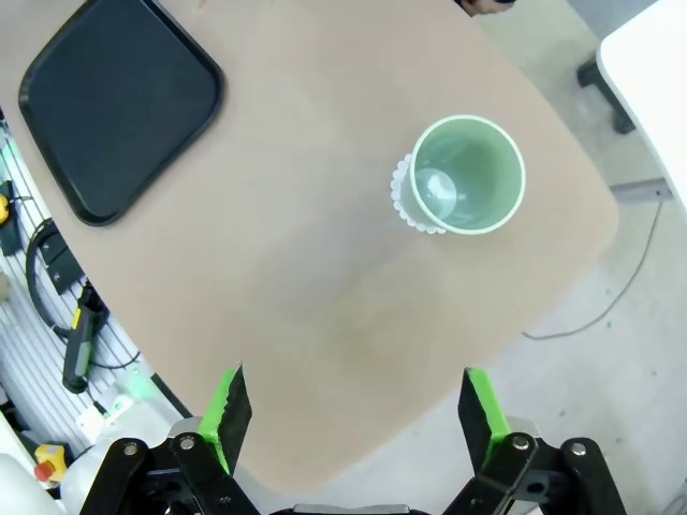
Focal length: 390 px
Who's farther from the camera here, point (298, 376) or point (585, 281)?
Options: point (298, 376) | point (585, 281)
point (585, 281)
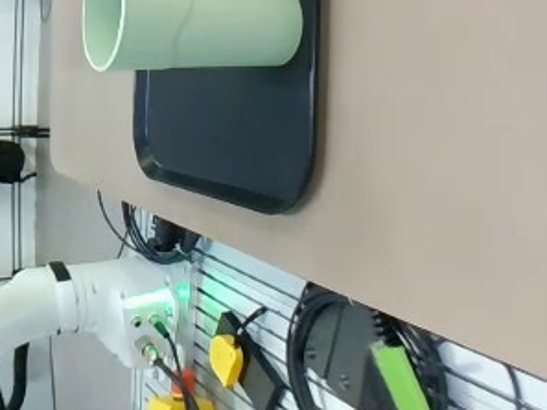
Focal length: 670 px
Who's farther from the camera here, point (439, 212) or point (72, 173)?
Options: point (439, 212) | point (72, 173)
point (72, 173)
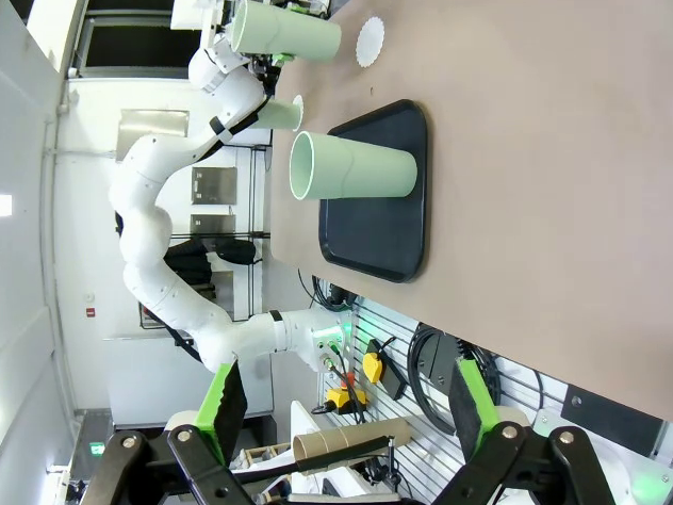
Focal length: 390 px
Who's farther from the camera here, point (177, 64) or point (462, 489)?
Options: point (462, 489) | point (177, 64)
point (177, 64)
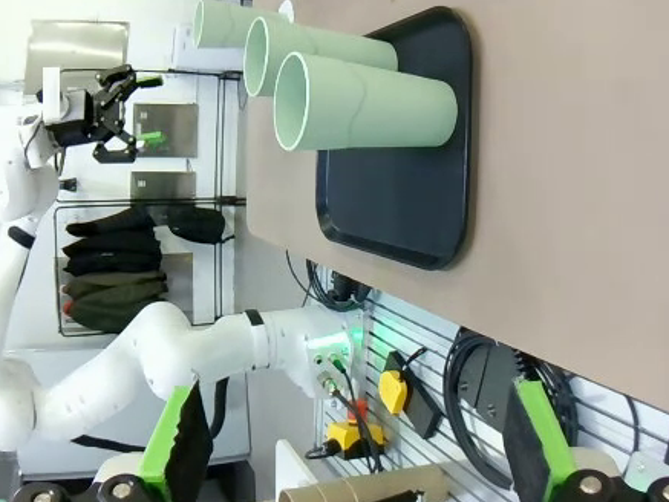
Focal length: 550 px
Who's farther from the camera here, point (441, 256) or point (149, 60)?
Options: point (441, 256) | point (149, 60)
point (149, 60)
